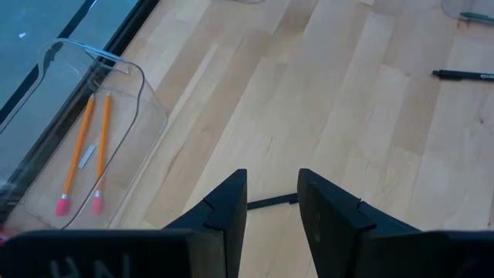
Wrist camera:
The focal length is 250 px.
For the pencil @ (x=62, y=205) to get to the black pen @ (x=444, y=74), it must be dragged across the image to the right.
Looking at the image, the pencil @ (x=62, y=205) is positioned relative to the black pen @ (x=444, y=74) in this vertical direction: down.
